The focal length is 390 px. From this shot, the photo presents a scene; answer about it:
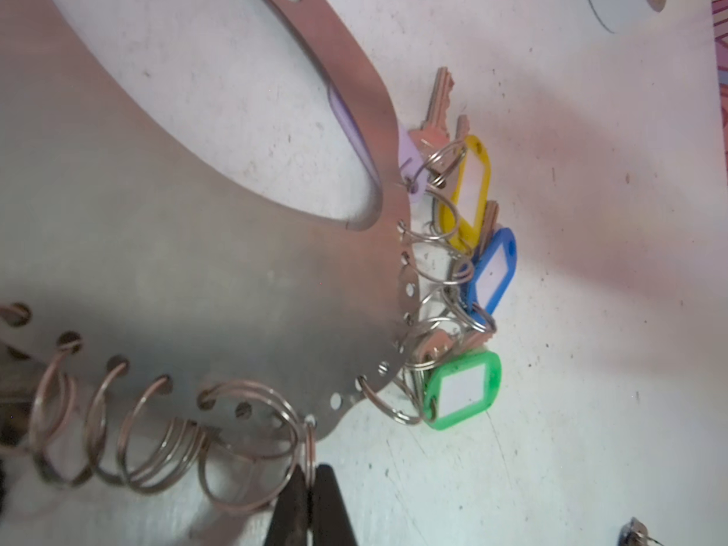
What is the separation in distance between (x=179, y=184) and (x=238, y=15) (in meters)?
0.051

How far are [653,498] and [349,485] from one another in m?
0.257

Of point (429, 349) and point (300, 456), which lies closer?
point (300, 456)

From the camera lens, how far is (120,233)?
0.074 metres

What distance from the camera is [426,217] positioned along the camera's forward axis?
15.1 centimetres

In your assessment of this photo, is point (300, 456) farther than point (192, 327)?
Yes

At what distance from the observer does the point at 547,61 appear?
230mm

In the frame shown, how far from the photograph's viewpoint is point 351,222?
4.94 inches

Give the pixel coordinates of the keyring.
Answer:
[107, 239]

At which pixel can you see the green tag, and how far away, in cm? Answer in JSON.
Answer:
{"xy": [464, 387], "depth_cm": 15.0}

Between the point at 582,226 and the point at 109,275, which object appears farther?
the point at 582,226

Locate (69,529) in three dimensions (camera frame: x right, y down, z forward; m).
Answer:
(-0.058, 0.047, 0.070)

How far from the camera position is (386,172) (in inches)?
5.27

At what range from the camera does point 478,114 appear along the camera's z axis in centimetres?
18.0

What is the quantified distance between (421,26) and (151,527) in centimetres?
17.6

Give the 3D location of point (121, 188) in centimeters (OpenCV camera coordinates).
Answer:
(-5.1, -1.7, 7.5)

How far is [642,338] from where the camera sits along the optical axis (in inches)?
11.41

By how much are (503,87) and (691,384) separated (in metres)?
0.298

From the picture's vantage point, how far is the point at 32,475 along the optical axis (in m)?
0.067
